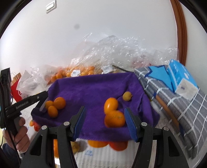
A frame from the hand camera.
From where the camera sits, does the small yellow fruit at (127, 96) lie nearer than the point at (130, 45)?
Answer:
yes
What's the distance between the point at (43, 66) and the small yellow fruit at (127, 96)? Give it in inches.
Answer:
15.9 inches
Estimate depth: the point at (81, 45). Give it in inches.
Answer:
15.1 inches
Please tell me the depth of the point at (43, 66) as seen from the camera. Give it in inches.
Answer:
11.8 inches
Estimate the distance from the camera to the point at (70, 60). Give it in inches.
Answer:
17.0 inches
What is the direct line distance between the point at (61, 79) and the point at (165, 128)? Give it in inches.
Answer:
14.6 inches
